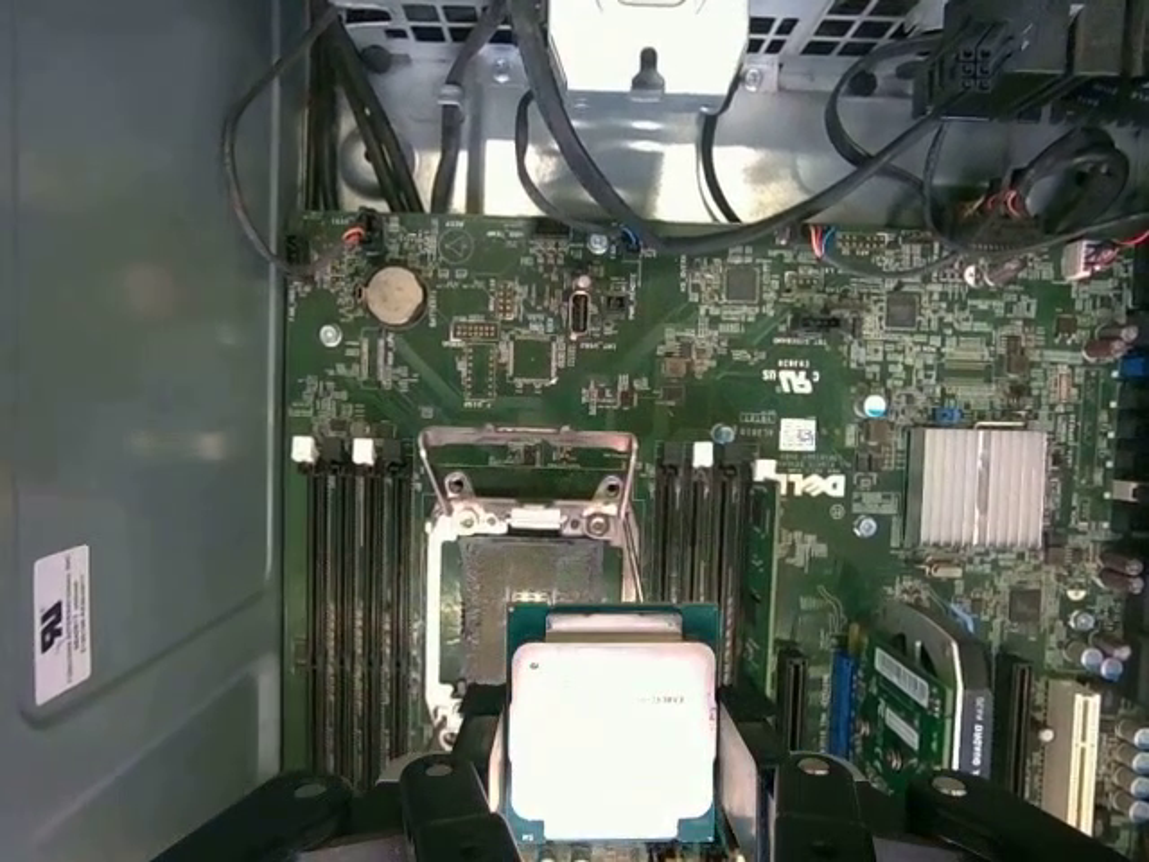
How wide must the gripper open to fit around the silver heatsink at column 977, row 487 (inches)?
around 1.9 inches
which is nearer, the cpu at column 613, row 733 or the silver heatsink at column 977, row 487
the cpu
